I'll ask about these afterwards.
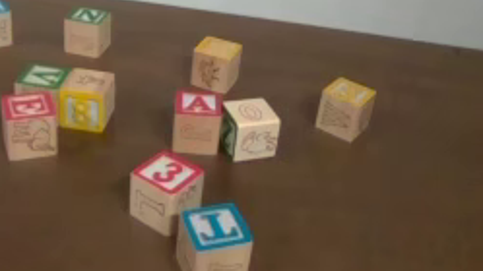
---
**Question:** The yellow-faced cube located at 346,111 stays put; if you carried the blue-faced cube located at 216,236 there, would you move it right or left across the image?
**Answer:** right

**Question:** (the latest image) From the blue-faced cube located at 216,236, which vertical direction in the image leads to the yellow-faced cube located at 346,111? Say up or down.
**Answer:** up

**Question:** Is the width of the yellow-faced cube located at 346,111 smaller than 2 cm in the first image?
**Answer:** no

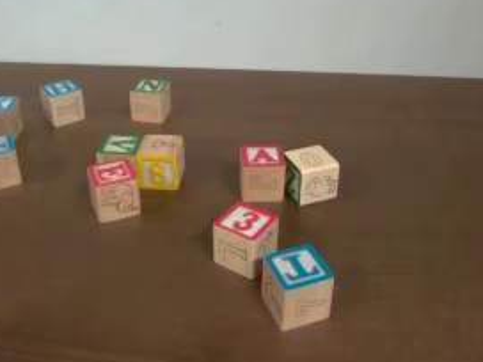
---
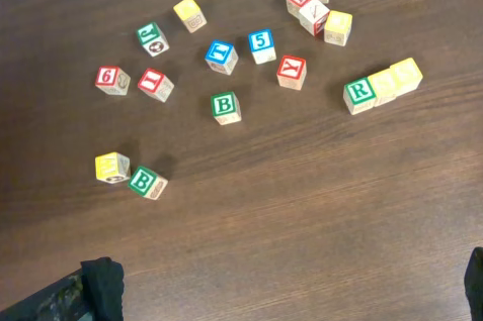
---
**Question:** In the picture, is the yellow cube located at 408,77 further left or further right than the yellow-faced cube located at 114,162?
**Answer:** right

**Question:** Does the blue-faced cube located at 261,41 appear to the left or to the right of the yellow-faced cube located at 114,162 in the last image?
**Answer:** right

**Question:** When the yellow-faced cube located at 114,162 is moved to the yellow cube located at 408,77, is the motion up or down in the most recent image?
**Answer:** up

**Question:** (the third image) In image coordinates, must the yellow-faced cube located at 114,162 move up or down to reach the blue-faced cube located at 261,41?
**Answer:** up

